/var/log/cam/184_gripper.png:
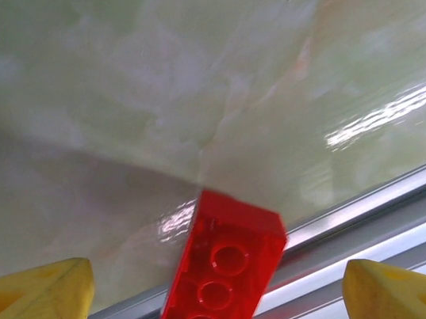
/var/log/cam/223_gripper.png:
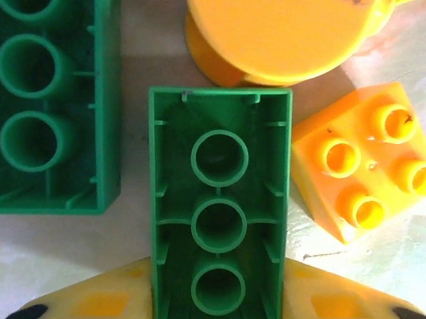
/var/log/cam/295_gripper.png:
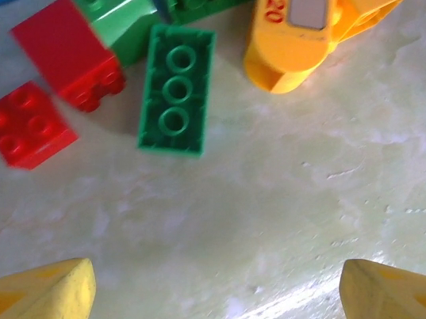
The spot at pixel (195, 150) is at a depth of 15.2 centimetres.
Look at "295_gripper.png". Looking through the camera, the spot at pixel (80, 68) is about 14.2 centimetres away.
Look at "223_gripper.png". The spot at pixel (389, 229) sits 10.1 centimetres from the camera.
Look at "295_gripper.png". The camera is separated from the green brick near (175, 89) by 15.7 centimetres.
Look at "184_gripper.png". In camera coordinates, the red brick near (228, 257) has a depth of 11.0 centimetres.
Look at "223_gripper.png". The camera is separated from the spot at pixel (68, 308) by 6.4 centimetres.
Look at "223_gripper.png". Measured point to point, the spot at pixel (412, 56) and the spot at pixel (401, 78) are 0.7 centimetres apart.
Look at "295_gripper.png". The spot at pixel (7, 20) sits 17.3 centimetres from the camera.
